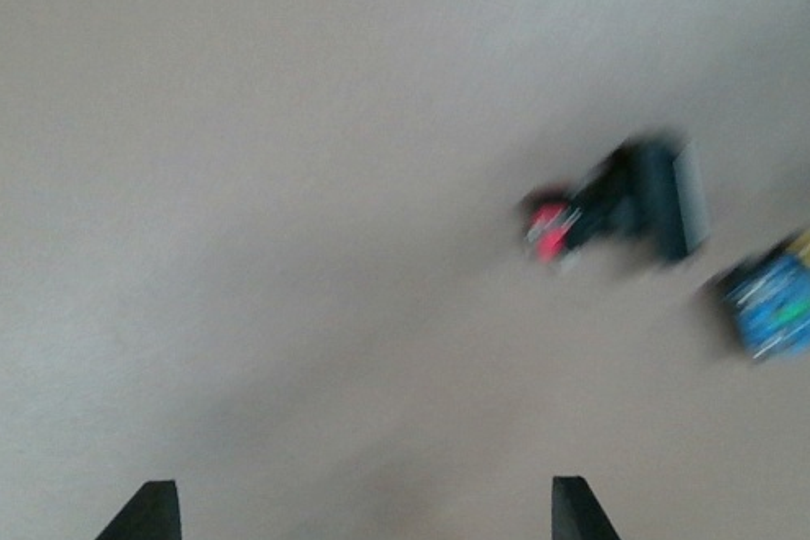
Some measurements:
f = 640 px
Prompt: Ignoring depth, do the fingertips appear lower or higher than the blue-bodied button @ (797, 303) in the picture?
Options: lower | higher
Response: lower

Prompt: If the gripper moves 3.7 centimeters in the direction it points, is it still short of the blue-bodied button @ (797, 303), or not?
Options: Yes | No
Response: Yes

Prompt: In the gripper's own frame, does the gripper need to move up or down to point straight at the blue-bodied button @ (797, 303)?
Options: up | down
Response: up

